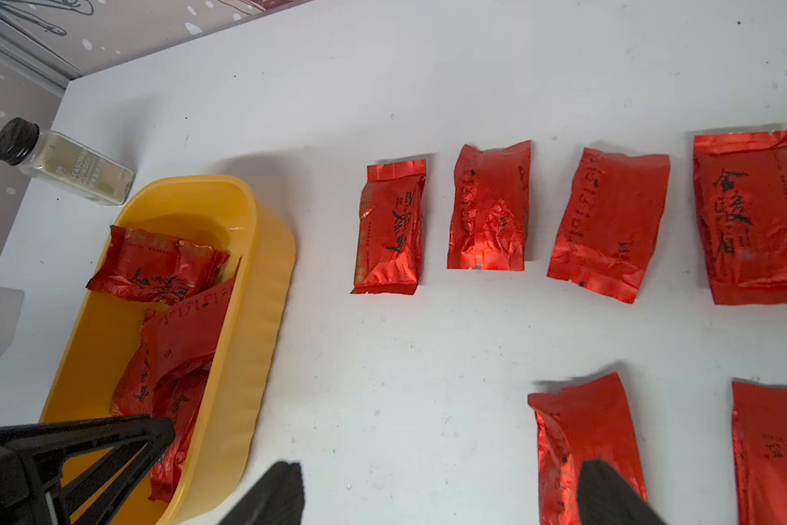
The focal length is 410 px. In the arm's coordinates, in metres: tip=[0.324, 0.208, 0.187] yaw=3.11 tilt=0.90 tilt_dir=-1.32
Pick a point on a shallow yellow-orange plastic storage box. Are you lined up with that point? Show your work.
Shallow yellow-orange plastic storage box: at (205, 209)
Going straight down, the gripper lands at: (534, 448)
Offset right in the picture ~ -0.273 m
Offset up in the picture ~ 0.180 m
Picture right, in the arm's axes = (cos(yaw), sin(yaw)) = (cos(3.11), sin(3.11)) = (-1.000, 0.032)
Picture up, in the arm's axes = (-sin(yaw), cos(yaw)) = (-0.032, -1.000)
Move = offset right * picture right + offset up * picture up = -0.273 * (-1.000, 0.032) + 0.180 * (-0.032, -1.000) = (0.267, -0.189) m
New position = tip + move = (0.324, 0.208) + (0.267, -0.189) = (0.591, 0.019) m
Distance to move = sqrt(0.267**2 + (-0.189)**2) = 0.327 m
Lined up (within 0.02 m)? 0.327 >= 0.02, so no
